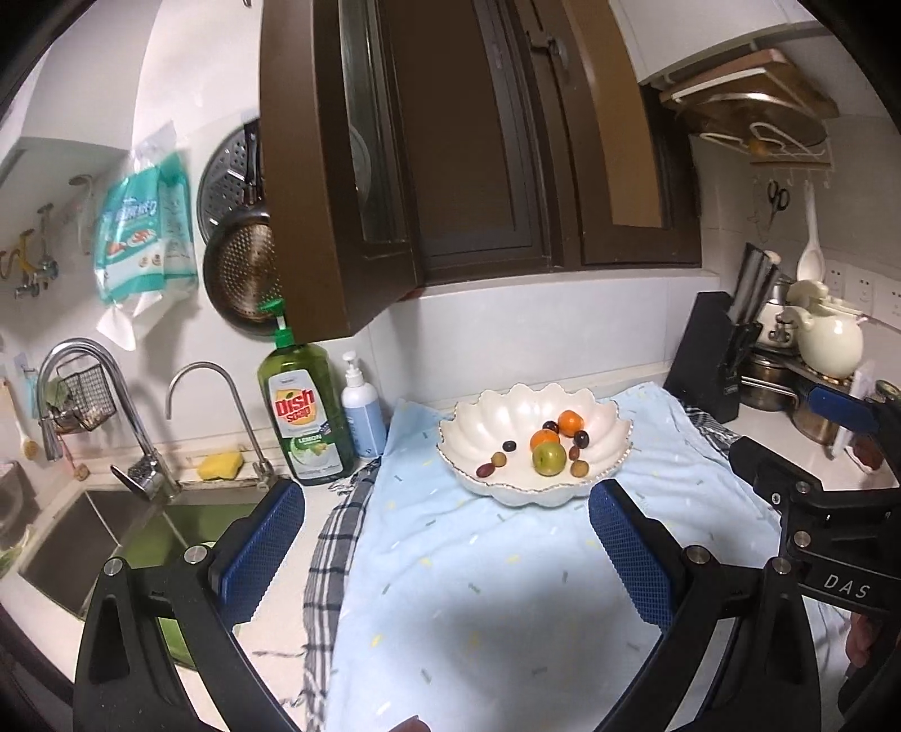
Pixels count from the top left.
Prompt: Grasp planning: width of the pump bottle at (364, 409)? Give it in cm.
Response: 6.0 cm.

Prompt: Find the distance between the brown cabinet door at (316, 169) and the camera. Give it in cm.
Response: 22.0 cm.

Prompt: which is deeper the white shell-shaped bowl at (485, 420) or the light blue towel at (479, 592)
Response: The white shell-shaped bowl.

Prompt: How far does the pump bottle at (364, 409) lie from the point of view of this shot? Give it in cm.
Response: 52.9 cm.

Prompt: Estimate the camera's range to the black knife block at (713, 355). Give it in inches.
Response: 18.6 in.

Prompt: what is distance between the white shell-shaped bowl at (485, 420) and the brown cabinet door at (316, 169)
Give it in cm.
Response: 46.4 cm.

